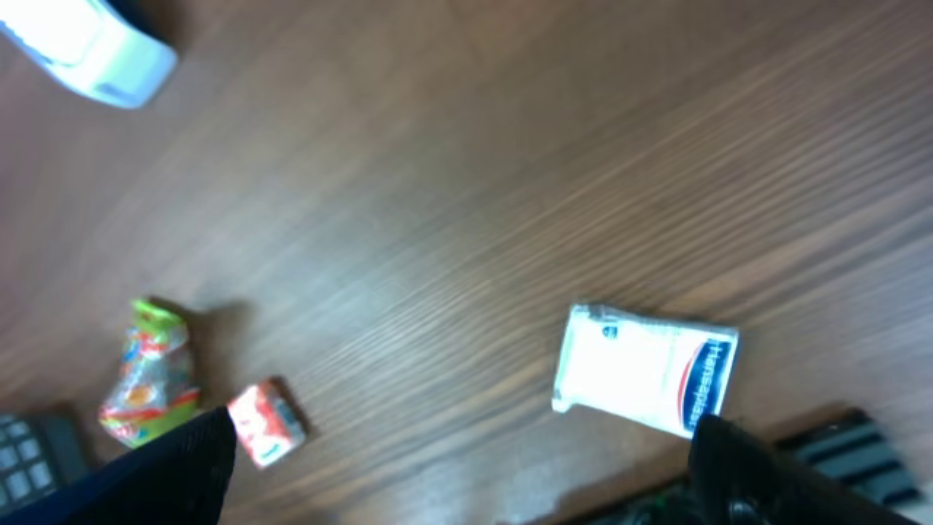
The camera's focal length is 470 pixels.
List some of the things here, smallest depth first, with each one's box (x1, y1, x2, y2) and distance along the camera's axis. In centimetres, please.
white plastic device: [0, 0, 178, 108], 43.7 cm
colorful candy wrapper: [99, 300, 200, 448], 45.1 cm
colorful candy wrapper: [227, 381, 306, 468], 45.4 cm

